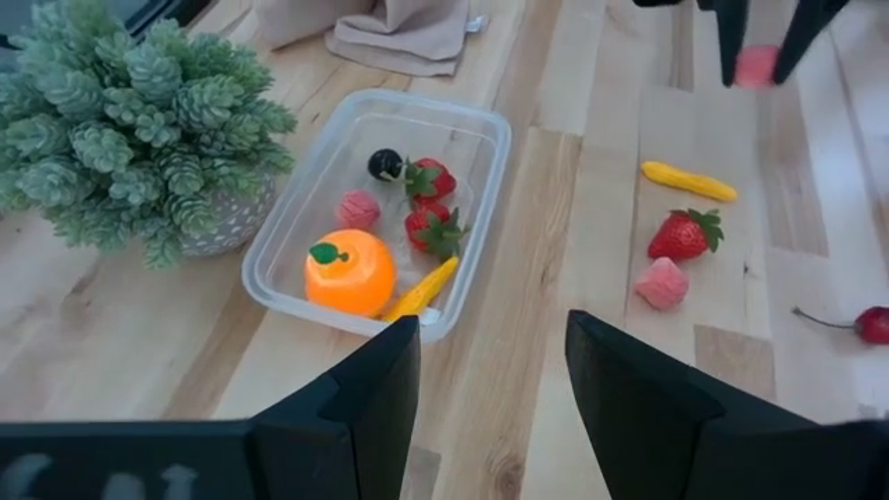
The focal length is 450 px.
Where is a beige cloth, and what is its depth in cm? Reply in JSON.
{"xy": [399, 36], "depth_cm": 40.9}
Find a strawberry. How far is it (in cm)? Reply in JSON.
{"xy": [689, 234], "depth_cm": 28.4}
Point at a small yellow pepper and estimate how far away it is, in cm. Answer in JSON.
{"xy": [659, 171], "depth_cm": 33.5}
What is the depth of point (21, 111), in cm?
20.4
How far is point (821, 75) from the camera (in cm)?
40.7
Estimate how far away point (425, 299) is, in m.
0.281
